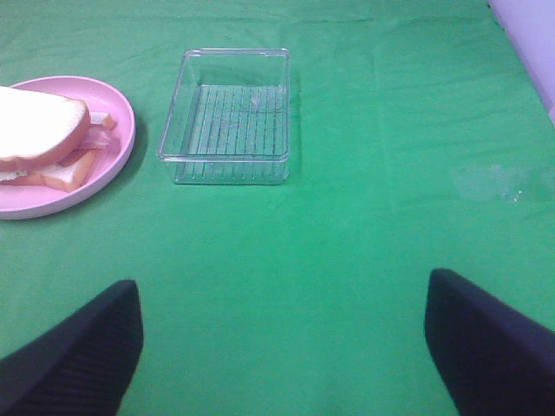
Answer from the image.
Q: How far away from the viewer does point (399, 318) sit? Measure in millimetres.
A: 367
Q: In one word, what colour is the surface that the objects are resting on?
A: Green
Q: distance camera point (84, 129)
Measure in millimetres.
A: 460
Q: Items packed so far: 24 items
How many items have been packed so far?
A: 24 items
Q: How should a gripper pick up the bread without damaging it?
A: Grip it lightly, since bread is soft and squashes easily.
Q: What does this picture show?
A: A pink plate with slices of bread on it and a clear, empty basket sit on a green surface, with two dark, blurry gripper fingers at the bottom edge.
Q: What distance is the plate at (117, 113) from the camera at? Measure in millimetres.
A: 519
